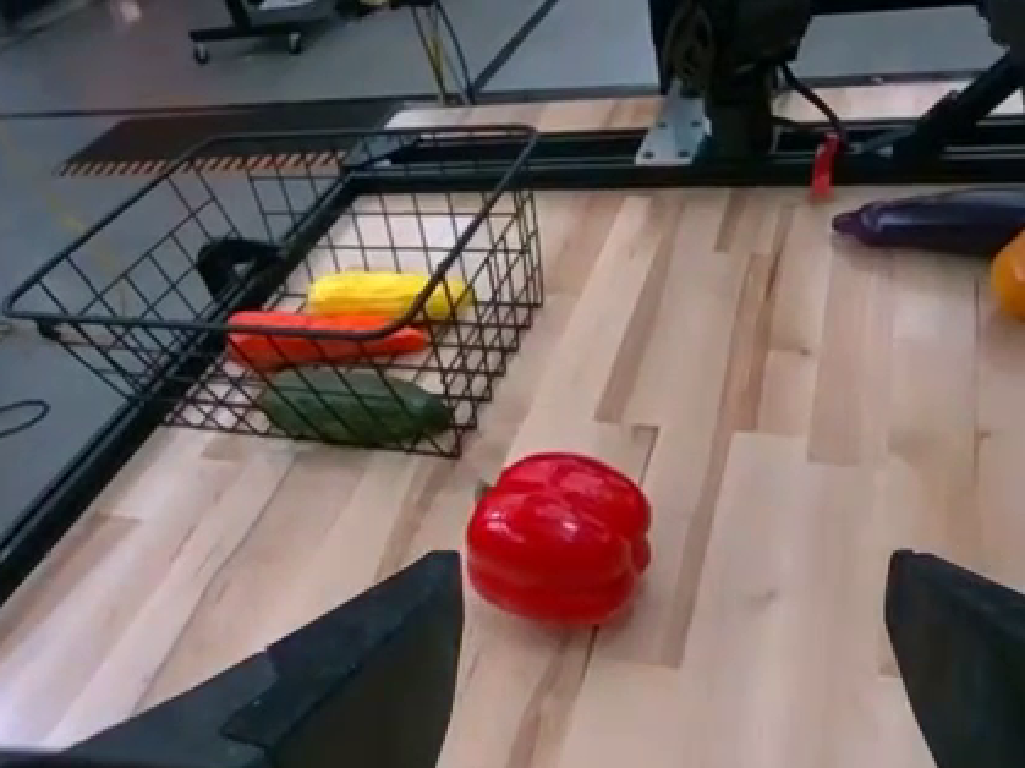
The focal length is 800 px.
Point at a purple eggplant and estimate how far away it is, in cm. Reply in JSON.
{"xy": [960, 221], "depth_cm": 53.2}
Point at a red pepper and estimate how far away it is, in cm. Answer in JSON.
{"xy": [558, 522], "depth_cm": 35.5}
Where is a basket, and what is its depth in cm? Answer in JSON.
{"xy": [331, 221], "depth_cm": 72.5}
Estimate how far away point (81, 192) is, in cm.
315.1
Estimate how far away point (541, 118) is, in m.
0.795
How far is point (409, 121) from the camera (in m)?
0.850
